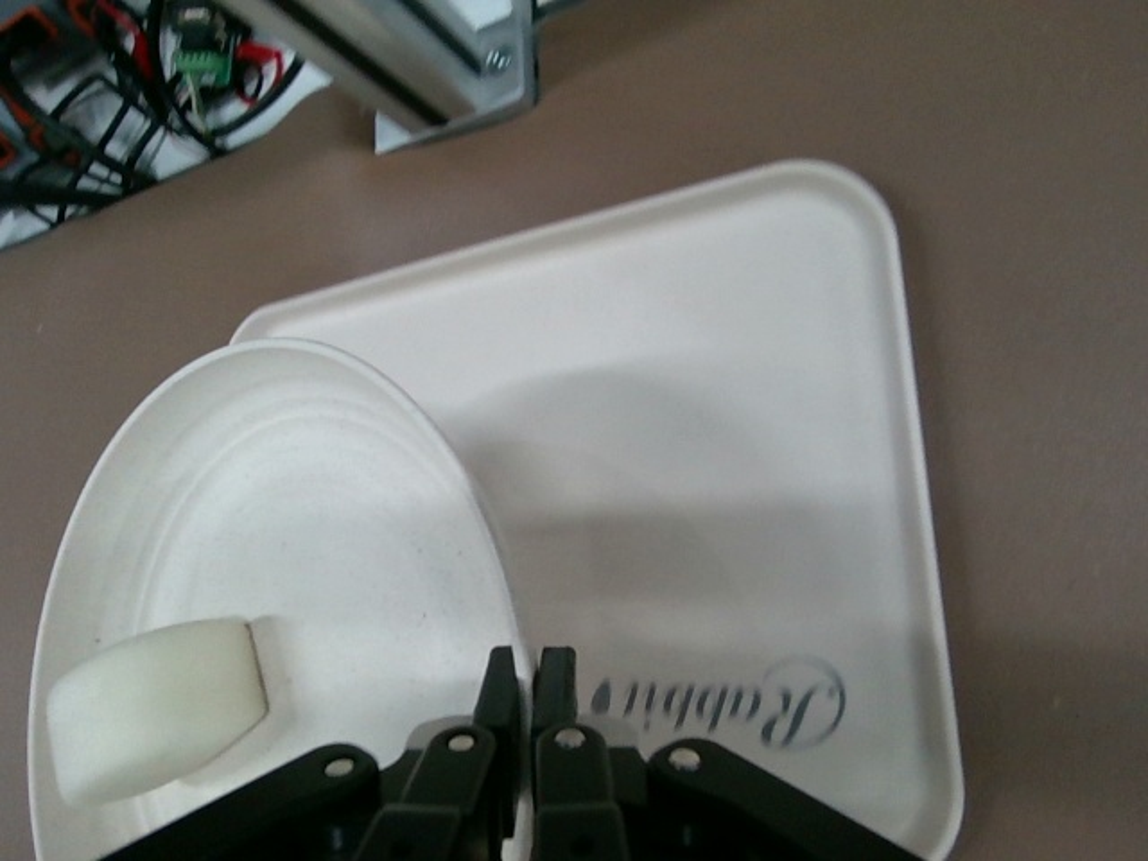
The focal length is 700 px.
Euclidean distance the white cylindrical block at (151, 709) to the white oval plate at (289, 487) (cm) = 7.1
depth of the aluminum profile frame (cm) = 27.1
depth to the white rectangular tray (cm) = 23.7
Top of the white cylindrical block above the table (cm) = 12.0
